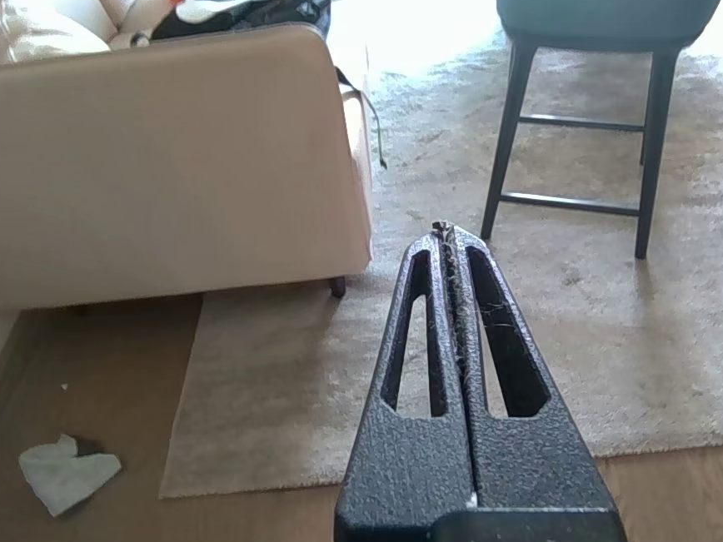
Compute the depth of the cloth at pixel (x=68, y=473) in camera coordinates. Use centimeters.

Close to 106.4 cm.

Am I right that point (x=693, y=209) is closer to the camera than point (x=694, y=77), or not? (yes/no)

Yes.

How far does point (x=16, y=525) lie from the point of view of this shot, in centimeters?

Roughly 105.5 cm.

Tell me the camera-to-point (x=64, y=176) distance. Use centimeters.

Approximately 94.0 cm.

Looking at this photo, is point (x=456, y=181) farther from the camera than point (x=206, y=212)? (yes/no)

Yes.

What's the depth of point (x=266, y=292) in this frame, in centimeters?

Maybe 132.5 cm.

